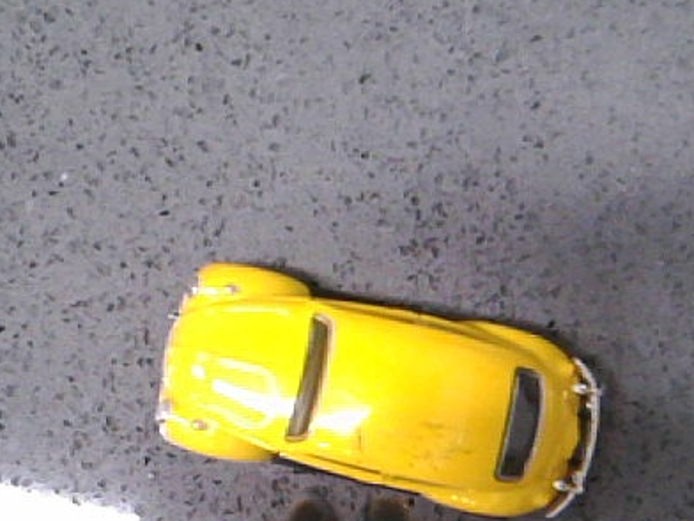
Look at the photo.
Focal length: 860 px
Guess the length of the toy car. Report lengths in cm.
11.2
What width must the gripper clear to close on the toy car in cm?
4.2
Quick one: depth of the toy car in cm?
19.7
